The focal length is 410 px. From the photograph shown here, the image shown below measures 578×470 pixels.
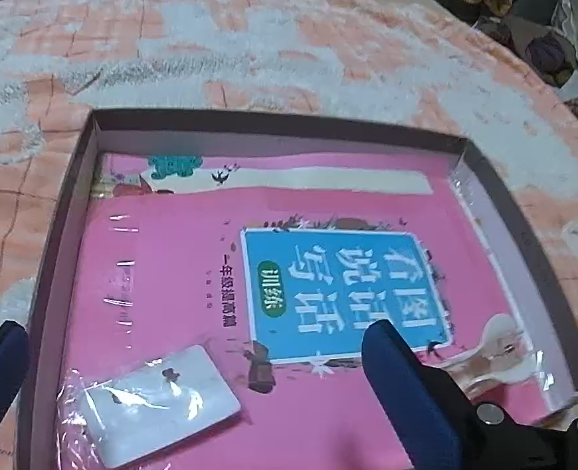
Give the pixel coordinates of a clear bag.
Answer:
(161,403)

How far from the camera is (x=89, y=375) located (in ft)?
0.547

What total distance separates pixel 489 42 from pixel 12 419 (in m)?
0.806

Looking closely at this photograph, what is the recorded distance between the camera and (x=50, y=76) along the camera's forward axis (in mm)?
304

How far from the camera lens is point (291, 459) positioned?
16.9 cm

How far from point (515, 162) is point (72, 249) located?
16.55 inches

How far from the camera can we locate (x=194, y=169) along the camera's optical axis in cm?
27.2

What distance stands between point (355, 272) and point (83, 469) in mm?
180

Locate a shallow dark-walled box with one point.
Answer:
(55, 257)

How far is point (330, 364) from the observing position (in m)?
0.202

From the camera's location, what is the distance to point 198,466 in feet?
0.514

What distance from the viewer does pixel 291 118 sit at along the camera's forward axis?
0.923 feet

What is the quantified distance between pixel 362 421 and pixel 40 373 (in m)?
0.152

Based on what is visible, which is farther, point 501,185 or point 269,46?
point 269,46

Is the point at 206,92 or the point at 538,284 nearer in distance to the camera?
the point at 538,284

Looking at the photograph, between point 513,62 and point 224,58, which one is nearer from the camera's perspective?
point 224,58

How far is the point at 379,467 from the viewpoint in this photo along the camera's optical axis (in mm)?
176

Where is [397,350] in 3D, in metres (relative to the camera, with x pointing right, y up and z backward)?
(0.029, -0.030, -0.101)

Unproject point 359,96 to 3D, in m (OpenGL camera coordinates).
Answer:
(0.076, 0.138, -0.397)
